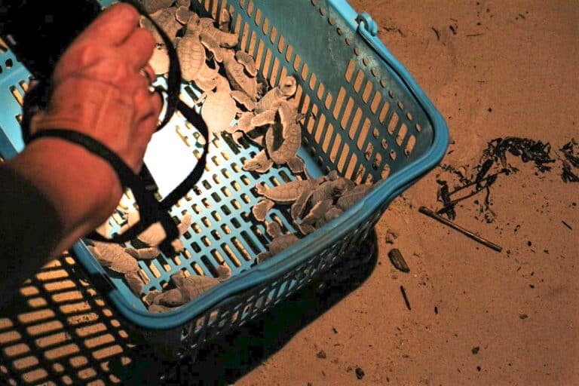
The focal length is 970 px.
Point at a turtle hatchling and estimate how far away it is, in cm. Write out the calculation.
Position in the image: (191, 287)
Opposite edges: (154, 302), (231, 270)
Apparent span = √((231 - 154)² + (302 - 270)²) = 83 px
Actual span ≈ 7.0 cm
Depth = focal length × actual span / apparent span = 970 × 7.0 / 83 = 81.8 cm
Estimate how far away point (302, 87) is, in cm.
90.4
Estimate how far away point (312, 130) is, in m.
0.911
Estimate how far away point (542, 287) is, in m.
0.906
